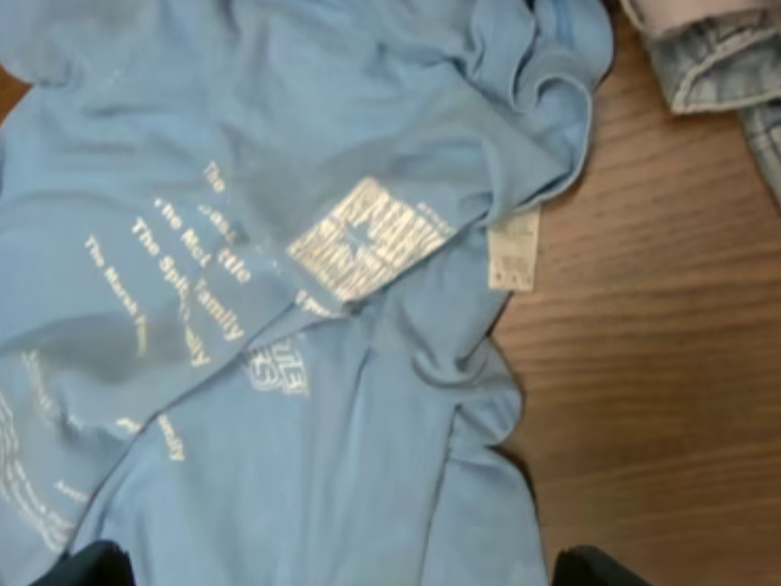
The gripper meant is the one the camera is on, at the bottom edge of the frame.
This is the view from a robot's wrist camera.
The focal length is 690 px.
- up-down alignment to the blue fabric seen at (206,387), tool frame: down 4.4 in
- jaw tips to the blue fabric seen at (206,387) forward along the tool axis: 9.9 in
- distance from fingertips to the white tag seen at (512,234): 9.6 in
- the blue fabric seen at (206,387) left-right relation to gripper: left
